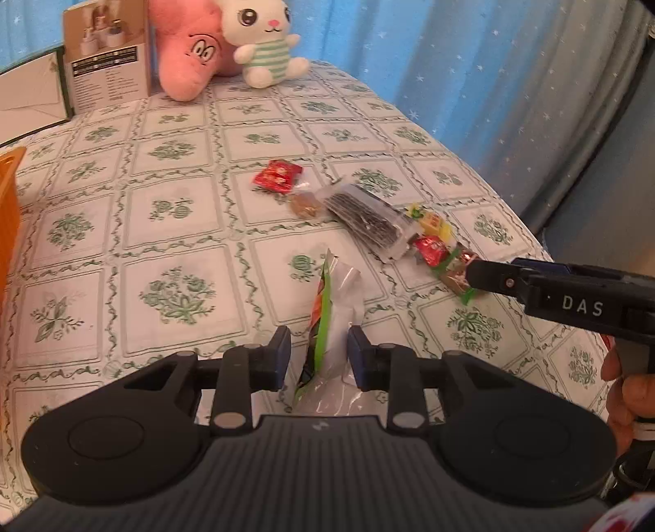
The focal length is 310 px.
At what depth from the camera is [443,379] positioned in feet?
0.282

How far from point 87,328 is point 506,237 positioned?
0.392 meters

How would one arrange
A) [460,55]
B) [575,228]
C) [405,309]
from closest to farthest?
[405,309], [460,55], [575,228]

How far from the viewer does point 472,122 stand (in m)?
0.842

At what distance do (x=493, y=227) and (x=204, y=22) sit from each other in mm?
490

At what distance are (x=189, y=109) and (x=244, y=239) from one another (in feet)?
0.836

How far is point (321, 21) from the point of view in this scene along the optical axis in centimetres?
52.9

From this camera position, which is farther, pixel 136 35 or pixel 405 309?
pixel 136 35

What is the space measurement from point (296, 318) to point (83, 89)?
0.474 meters

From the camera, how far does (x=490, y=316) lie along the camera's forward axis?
22.0cm

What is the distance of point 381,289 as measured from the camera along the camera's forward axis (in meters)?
0.222

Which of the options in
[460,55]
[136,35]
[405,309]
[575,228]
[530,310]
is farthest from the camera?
[575,228]

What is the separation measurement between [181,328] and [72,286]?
0.334 ft

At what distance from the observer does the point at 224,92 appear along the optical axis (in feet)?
1.320

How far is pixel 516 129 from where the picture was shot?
82.1cm

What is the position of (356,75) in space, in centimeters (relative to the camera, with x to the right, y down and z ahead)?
(9.6, -47.7, 69.3)

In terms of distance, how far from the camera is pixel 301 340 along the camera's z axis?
7.35 inches

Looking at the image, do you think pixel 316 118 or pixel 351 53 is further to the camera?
pixel 351 53

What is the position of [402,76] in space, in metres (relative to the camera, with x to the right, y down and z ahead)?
(0.223, -0.494, 0.703)

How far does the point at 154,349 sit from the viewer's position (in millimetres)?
163

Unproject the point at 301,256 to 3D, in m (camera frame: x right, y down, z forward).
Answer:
(-0.014, -0.001, 0.228)

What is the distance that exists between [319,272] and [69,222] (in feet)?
0.760

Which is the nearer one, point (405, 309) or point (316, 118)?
point (405, 309)
